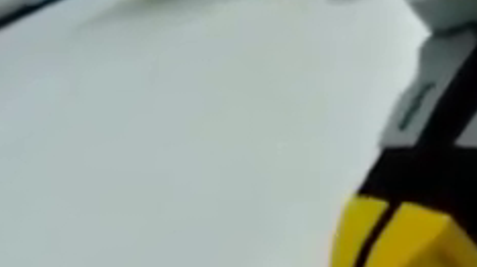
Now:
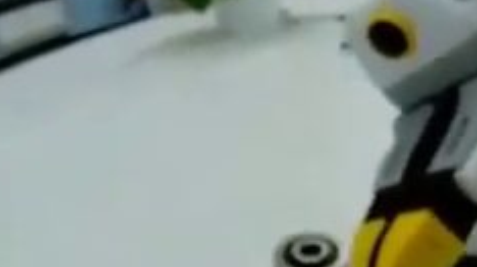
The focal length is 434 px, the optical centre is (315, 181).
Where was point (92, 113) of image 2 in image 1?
[28, 100]
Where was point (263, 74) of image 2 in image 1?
[235, 31]
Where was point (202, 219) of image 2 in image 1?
out of view
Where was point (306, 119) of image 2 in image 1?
[293, 91]
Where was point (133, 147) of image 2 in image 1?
[65, 149]
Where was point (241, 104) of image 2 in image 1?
[206, 74]
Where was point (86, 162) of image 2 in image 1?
[8, 175]
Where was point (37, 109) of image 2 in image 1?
out of view
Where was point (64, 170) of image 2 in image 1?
out of view
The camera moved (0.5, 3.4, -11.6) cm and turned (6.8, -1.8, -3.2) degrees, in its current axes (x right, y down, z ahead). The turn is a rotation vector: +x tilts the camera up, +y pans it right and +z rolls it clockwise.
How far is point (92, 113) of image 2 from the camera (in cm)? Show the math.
Match in image 1: (28, 100)
Lens distortion: too large to triangulate
Depth by eye ≈ 51.8 cm
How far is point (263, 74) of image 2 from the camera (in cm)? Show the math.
Match in image 1: (235, 31)
Lens distortion: too large to triangulate
Depth by eye ≈ 60.9 cm
